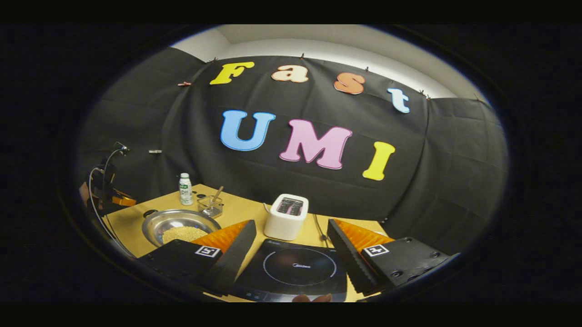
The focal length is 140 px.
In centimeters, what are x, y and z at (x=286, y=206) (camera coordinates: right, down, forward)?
(-1.8, 13.8, 50.7)

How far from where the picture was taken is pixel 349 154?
72.6cm

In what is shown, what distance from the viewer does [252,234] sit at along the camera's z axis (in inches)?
5.24

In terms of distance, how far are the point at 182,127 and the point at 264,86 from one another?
0.63 metres

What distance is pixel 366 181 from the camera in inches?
29.48

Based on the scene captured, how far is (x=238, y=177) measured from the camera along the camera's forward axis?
2.828 feet

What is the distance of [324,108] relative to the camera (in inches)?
26.91

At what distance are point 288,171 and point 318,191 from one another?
22.4 centimetres

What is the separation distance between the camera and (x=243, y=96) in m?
0.72

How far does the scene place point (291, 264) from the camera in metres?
0.31

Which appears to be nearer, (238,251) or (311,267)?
(238,251)

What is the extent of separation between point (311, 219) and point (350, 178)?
0.35m

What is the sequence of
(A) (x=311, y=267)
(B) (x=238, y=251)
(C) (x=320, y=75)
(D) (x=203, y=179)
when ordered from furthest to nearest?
(D) (x=203, y=179)
(C) (x=320, y=75)
(A) (x=311, y=267)
(B) (x=238, y=251)

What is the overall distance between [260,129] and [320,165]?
1.413 ft

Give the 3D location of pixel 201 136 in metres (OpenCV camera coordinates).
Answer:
(-0.598, -0.284, 0.731)

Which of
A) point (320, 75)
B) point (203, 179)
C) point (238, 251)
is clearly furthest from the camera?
point (203, 179)

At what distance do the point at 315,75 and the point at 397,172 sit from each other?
35.11 inches

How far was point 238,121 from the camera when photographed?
769 mm

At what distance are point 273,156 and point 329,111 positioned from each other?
44.3 centimetres

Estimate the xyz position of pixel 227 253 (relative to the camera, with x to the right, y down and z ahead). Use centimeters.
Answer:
(-4.5, 6.3, 7.2)

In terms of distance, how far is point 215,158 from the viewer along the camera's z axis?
2.743 ft

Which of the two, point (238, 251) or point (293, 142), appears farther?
point (293, 142)
